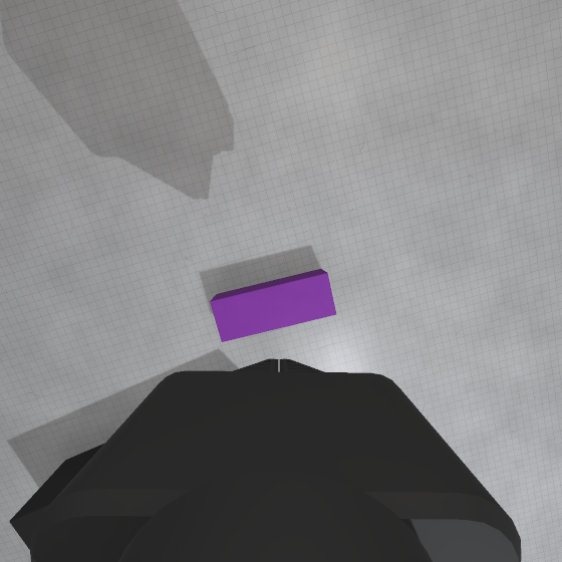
Calculate the distance from the block seen at x=273, y=304 to the spot at pixel x=365, y=352.
[A] 5.2 inches [B] 10.1 inches
A
Along the viewing direction, how far away is the spot at pixel x=547, y=254?
[A] 12.6 inches [B] 6.4 inches
A
Is the block seen at x=273, y=304 nearer to the point the photo was taken from than the spot at pixel x=76, y=440?
[A] No [B] Yes
B
What's the distance to the spot at pixel x=492, y=194 from the camera position?
[A] 7.7 inches [B] 30.0 inches [C] 12.1 inches [D] 19.0 inches
C
For this image, is the spot at pixel x=1, y=266 less than 5 inches away from the camera?
[A] No [B] Yes
A
At what distance from the camera does the spot at pixel x=73, y=173 appear?
[A] 3.0 inches [B] 4.7 inches [C] 11.3 inches [D] 7.3 inches
C
How far from the spot at pixel x=73, y=173 is the spot at pixel x=547, y=254?
[A] 9.7 inches [B] 20.5 inches
B
In this image, is the spot at pixel x=457, y=299 over 27 inches away from the camera?
[A] Yes [B] No
B
